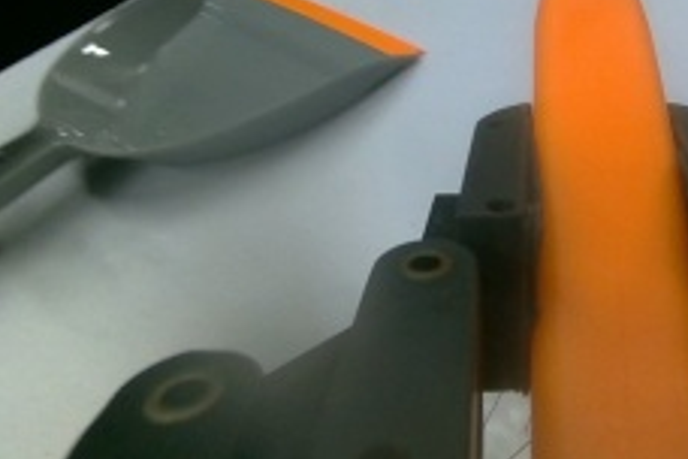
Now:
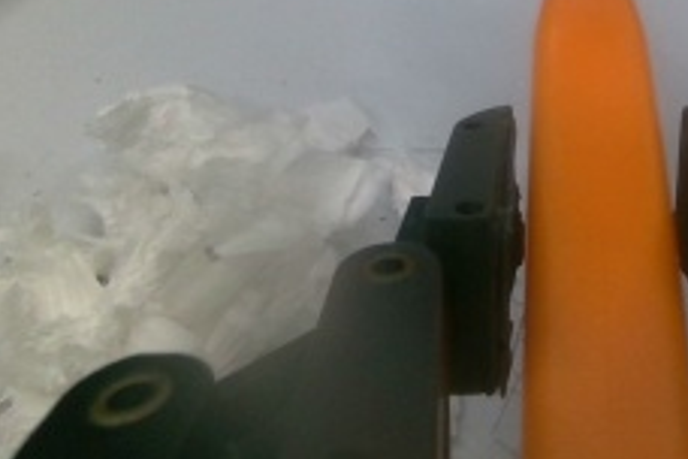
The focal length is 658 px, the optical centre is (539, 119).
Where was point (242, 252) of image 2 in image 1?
hidden
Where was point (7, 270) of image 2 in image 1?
hidden
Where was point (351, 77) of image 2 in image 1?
hidden
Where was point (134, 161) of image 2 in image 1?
hidden
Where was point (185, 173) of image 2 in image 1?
hidden
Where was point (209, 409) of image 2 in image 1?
on the gripper
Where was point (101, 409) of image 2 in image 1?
on the gripper
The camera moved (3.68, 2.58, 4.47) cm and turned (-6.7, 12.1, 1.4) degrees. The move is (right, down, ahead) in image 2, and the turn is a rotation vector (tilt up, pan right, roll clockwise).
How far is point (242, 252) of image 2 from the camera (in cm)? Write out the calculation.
Match in image 1: hidden, so can't triangulate
Depth by eye ≈ 17.1 cm
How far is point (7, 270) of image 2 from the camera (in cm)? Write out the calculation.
Match in image 1: hidden, so can't triangulate
Depth by eye ≈ 17.0 cm
